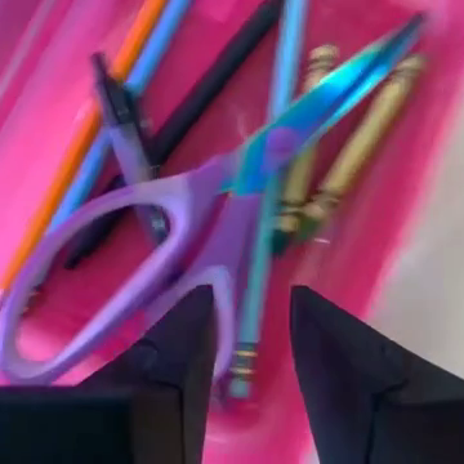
1. which direction should the robot hand go, and how much, to face the scissors at column 183, row 193 straight on
Use a full sentence.
Aligning the claw with the scissors at column 183, row 193 in the tool frame takes 0.023 m to the left and 0.018 m up.
2. How far forward of the tool tip is the scissors at column 183, row 193, along the tool axis? Use a full sentence.
In the gripper's forward direction, the gap from the tips to the scissors at column 183, row 193 measures 0.050 m.
